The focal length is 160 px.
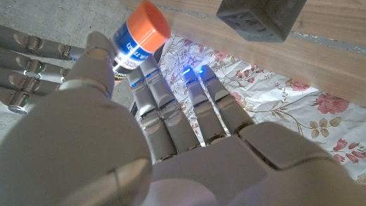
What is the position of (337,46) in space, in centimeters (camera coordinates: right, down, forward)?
(20.6, -6.9, 20.6)

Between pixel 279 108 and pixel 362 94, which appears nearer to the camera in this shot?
pixel 362 94

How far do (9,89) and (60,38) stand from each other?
639mm

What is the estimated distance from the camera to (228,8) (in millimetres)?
155

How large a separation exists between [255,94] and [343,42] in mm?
321

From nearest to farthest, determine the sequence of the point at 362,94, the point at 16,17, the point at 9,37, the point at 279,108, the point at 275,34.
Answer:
the point at 275,34 < the point at 9,37 < the point at 362,94 < the point at 279,108 < the point at 16,17

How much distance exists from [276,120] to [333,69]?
214 mm

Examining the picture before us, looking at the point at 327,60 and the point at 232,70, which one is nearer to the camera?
the point at 327,60

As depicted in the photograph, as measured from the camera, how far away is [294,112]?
433 mm

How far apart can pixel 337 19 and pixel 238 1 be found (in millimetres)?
118

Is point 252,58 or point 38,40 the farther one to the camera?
point 252,58

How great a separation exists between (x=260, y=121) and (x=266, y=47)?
0.768 ft

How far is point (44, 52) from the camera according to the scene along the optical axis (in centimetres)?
18.7

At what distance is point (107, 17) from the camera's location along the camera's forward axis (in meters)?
0.73

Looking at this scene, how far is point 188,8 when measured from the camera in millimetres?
372

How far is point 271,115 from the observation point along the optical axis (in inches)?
18.55

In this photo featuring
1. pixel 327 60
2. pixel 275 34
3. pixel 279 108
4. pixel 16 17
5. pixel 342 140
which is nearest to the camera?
pixel 275 34

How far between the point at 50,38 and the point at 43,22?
54 millimetres

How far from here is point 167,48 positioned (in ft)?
2.76

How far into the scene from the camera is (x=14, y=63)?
0.546 feet

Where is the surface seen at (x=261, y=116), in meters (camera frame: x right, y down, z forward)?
(0.251, 0.041, 0.491)

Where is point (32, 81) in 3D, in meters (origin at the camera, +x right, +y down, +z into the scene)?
(-0.149, -0.019, 0.161)

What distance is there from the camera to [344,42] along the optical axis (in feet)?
0.64
